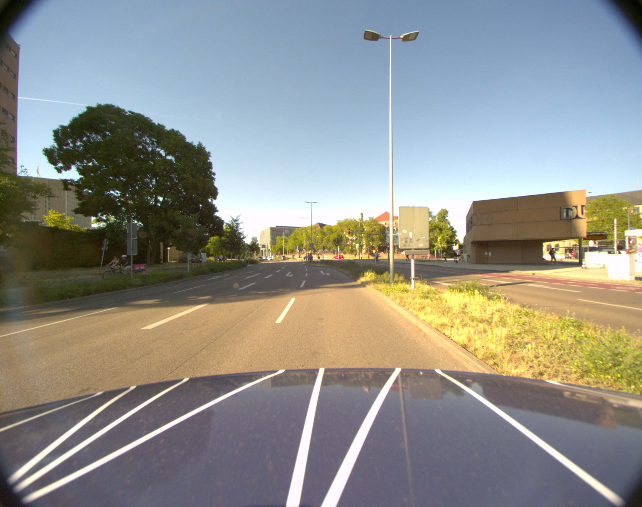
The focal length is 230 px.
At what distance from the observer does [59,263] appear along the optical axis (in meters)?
23.9

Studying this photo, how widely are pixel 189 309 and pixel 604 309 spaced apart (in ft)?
41.7

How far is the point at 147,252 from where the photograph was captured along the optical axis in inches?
1082

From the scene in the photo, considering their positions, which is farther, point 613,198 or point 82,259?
point 613,198

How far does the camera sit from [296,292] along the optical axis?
10425 mm

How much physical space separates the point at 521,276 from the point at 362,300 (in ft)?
46.6

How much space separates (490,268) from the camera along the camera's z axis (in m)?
22.6

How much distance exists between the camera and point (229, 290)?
1176 cm

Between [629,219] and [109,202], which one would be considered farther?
[629,219]

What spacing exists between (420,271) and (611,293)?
41.3 ft

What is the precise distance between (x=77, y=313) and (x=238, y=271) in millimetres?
18344

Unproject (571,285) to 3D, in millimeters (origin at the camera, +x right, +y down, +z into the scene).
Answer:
(11905, 1411, 10782)

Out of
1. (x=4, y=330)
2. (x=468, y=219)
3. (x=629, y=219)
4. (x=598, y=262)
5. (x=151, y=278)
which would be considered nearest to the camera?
(x=4, y=330)

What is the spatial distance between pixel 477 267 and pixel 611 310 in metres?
20.5

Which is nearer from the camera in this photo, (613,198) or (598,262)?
(598,262)

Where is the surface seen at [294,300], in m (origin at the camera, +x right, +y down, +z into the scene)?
(-1.05, 1.67, 8.58)

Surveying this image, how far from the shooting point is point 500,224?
83.2 ft

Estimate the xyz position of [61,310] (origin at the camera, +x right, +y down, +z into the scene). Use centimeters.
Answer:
(-945, 198, 818)

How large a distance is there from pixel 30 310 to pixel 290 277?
1212 centimetres

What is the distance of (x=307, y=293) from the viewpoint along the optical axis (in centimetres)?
983

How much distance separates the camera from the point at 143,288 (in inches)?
506

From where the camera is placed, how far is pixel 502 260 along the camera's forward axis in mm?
28084

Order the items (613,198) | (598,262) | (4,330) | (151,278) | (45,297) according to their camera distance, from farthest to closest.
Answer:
(613,198) > (598,262) > (151,278) > (45,297) > (4,330)
